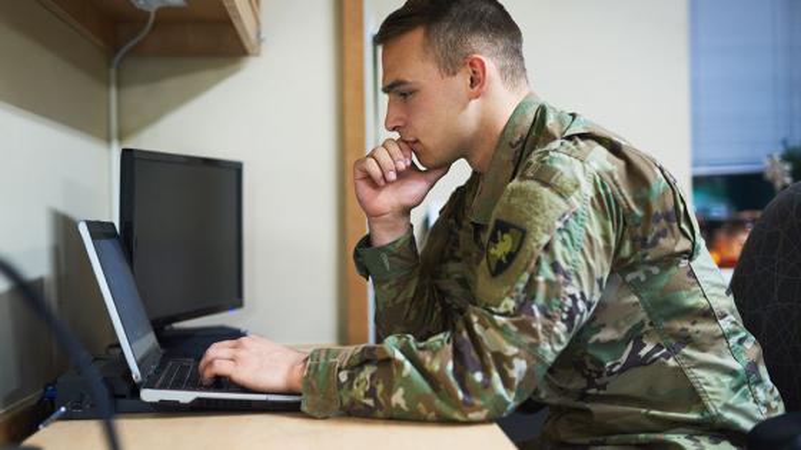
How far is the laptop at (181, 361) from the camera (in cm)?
101.7
